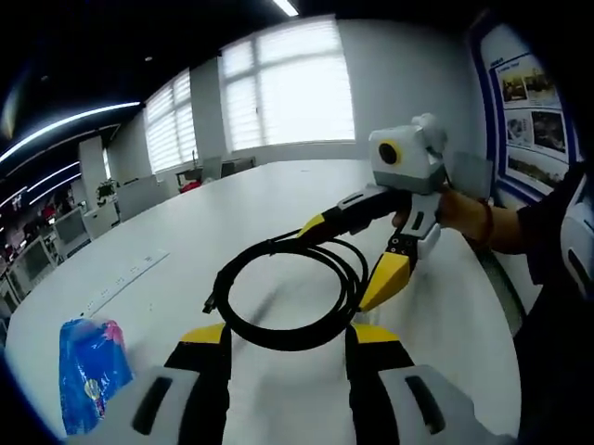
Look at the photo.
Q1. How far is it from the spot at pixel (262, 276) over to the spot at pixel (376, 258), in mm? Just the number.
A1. 168

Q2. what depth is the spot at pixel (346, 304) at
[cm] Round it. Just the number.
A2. 14

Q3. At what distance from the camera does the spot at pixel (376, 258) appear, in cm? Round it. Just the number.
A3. 27

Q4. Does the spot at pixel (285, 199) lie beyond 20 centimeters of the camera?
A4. yes

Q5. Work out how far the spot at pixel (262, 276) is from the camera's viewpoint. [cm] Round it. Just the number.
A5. 27

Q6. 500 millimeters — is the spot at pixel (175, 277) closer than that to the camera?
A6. yes

